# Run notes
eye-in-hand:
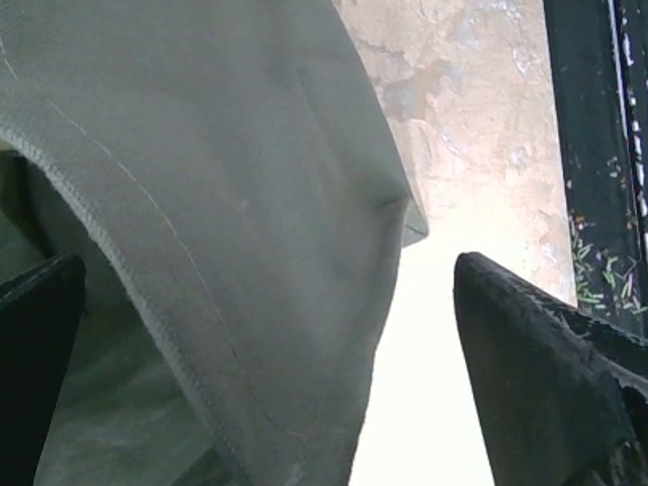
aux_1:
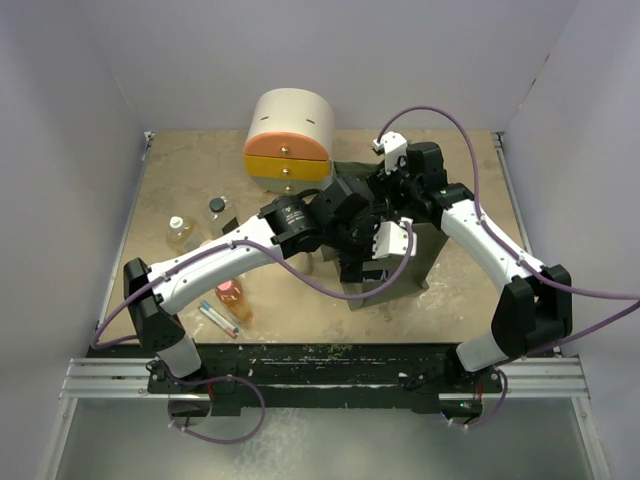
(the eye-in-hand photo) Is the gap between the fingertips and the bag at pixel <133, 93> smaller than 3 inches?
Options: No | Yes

Yes

